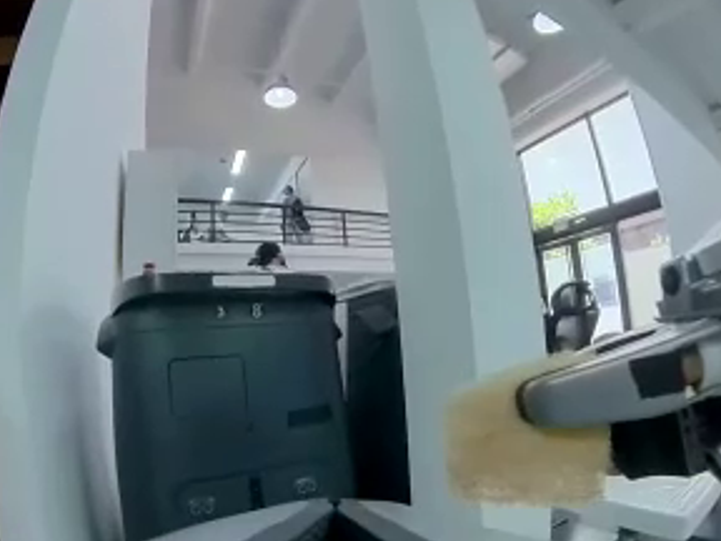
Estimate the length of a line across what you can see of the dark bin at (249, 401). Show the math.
Physical span ≈ 53.3 cm
Edge pixels: (114, 410), (345, 379)
Span in the image = √((345 − 114)² + (410 − 379)²) = 233 px
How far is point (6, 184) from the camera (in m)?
0.548
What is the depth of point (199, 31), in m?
4.288
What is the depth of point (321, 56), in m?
5.021
